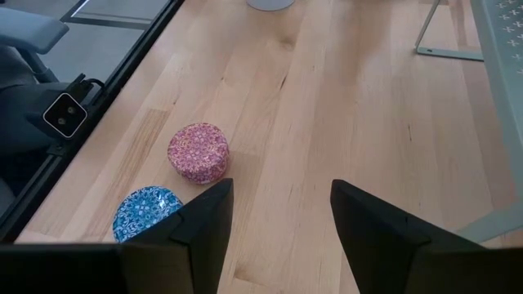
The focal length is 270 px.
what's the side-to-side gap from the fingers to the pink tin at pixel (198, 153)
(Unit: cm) left by 7.3cm
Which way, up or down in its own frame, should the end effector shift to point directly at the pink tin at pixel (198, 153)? down
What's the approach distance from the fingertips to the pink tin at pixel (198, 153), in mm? approximately 155mm
